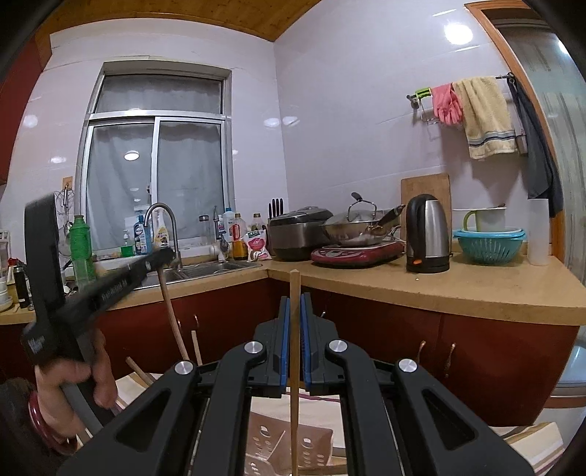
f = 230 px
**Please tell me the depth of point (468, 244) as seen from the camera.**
The camera is separated from point (468, 244) by 566 millimeters.

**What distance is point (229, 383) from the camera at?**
The range from the camera to point (229, 383) is 60 millimeters.

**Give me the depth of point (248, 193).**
Point (248, 193) lies at roughly 1522 millimeters from the camera.

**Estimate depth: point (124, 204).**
In camera coordinates, point (124, 204) has a depth of 1152 millimeters.

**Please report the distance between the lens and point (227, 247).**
The camera sees point (227, 247) at a depth of 1281 millimeters.

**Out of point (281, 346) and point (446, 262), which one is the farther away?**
Between point (281, 346) and point (446, 262), the object deeper in the scene is point (446, 262).

